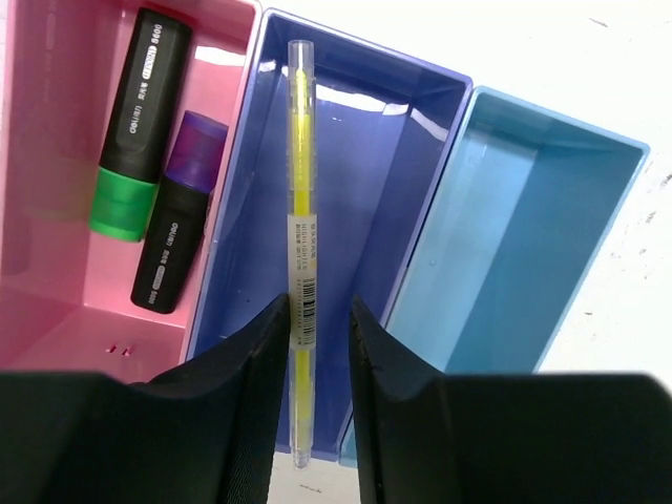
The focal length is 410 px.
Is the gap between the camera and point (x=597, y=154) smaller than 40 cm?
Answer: Yes
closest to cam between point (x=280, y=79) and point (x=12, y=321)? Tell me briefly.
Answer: Closer: point (x=12, y=321)
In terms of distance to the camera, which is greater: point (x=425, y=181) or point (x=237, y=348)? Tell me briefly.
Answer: Farther: point (x=425, y=181)
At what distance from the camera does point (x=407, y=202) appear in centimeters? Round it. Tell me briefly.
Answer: Roughly 17 cm from the viewpoint.
